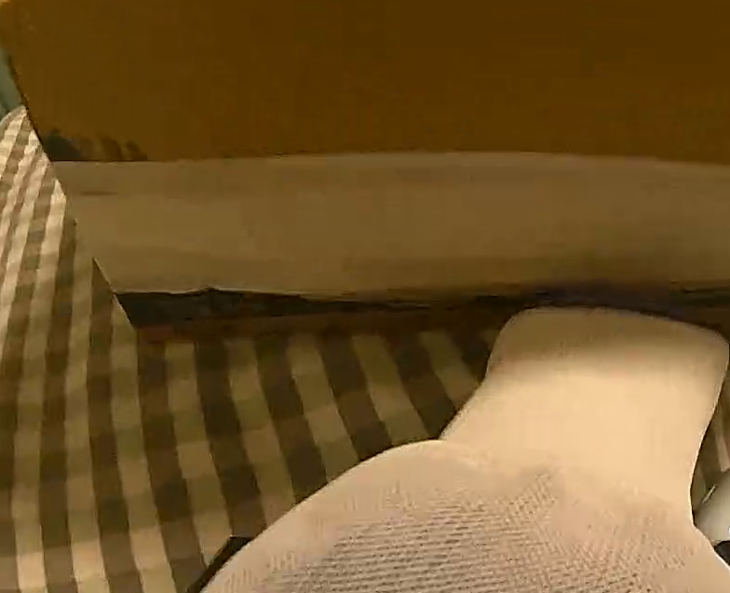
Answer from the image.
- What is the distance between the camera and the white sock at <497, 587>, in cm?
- Approximately 6.5 centimetres
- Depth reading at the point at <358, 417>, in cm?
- Approximately 14.7 centimetres
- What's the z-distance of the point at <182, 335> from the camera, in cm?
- Approximately 16.8 centimetres
